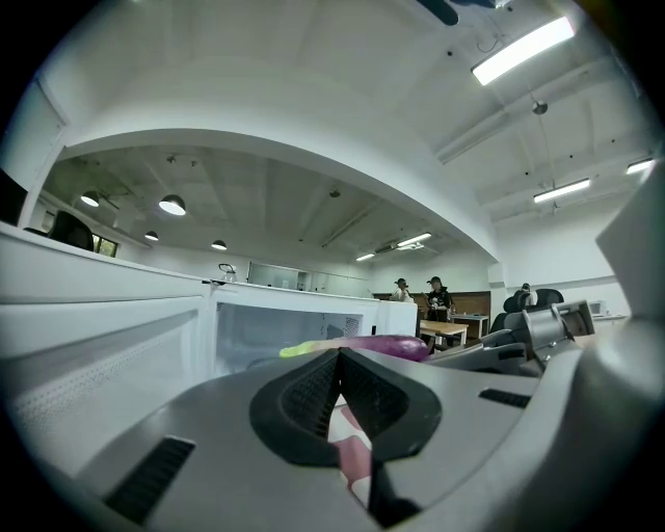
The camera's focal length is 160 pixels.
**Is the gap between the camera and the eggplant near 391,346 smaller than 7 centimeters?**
No

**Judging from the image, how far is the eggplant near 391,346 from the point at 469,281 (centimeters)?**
480.9 centimeters

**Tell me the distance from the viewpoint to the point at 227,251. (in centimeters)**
454.2 centimeters

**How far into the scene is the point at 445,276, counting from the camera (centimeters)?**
398.6 centimeters

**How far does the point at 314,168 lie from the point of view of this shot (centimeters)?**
131.3 centimeters

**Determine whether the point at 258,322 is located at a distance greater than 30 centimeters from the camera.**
Yes

